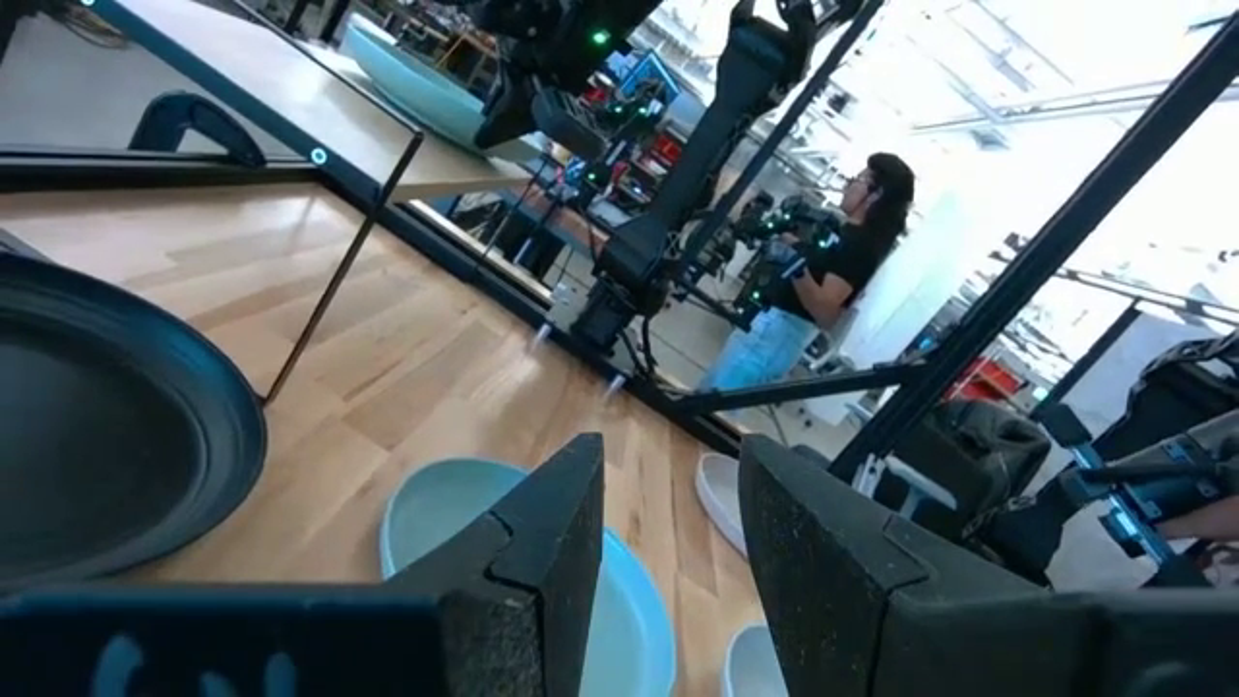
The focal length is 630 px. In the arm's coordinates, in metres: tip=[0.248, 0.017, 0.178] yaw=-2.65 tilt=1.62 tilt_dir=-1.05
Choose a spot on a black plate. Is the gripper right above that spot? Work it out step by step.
Black plate: at (130, 409)
Spot straight below the gripper: below the image
Gap right in the image ≈ -0.167 m
Gap up in the image ≈ 0.171 m
Image right, in the arm's axes = (cos(yaw), sin(yaw)) = (cos(-2.65), sin(-2.65)) = (-0.882, -0.472)
Image up, in the arm's axes = (-sin(yaw), cos(yaw)) = (0.472, -0.882)
Move = gap right × image right + gap up × image up = -0.167 × (-0.882, -0.472) + 0.171 × (0.472, -0.882) = (0.228, -0.072) m
Goal = tip + move = (0.248, 0.017) + (0.228, -0.072) = (0.476, -0.055) m
Length of the move = √(0.228² + (-0.072)²) = 0.239 m
Lined up (within 0.02 m)? 0.239 ≥ 0.02, so no
